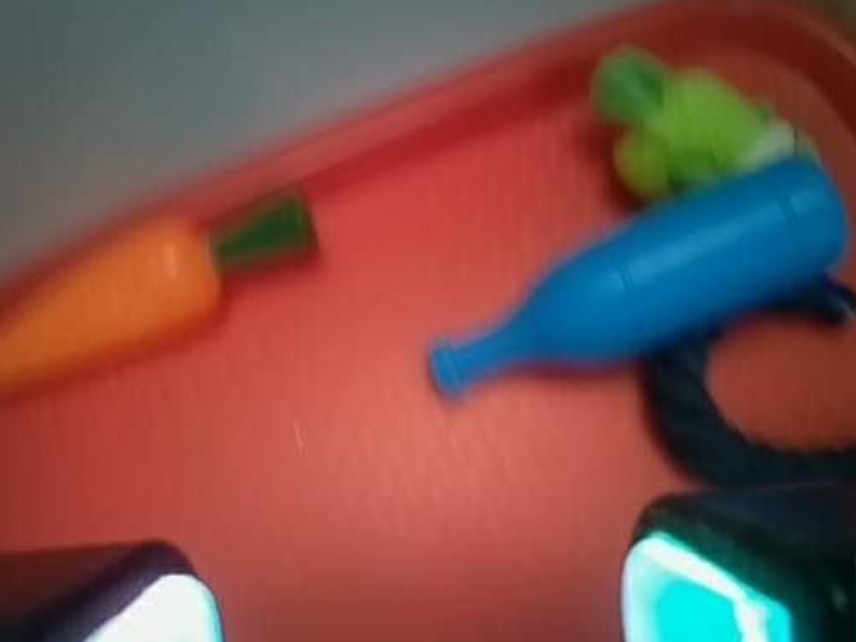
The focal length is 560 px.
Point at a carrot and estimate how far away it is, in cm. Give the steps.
Pixel: (145, 287)
Endpoints: (99, 246), (147, 347)
Size in the image = √((147 - 99)² + (347 - 246)²) = 112 px
Real size ≈ 3.2 cm
Depth = focal length · real size / size in the image = 560 · 3.2 / 112 = 16.0 cm
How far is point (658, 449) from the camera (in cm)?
16.5
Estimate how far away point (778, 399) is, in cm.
16.9
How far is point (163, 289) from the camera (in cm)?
15.3
